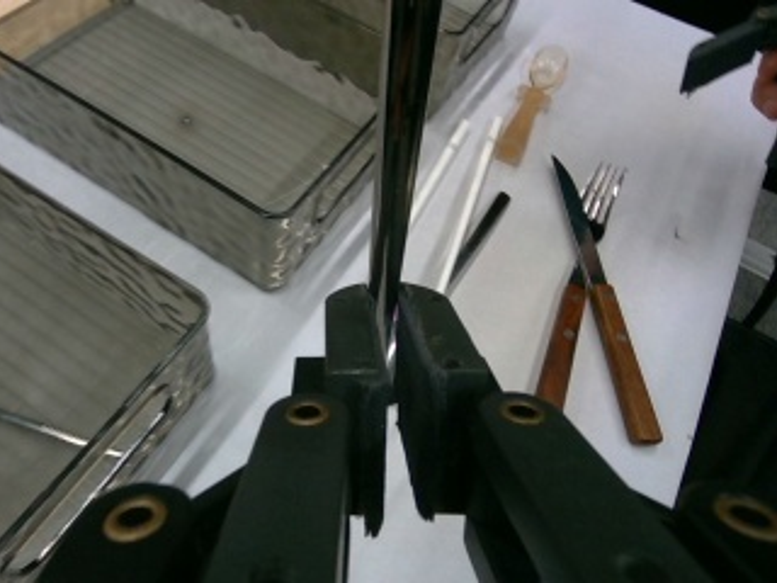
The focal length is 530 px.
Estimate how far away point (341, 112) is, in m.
0.383
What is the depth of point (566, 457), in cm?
6.0
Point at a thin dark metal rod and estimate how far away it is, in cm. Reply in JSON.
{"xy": [392, 183], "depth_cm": 8.1}
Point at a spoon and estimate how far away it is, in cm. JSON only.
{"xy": [549, 66], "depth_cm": 43.4}
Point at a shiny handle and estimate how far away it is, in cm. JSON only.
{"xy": [630, 389], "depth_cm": 29.8}
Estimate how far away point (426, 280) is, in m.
0.328
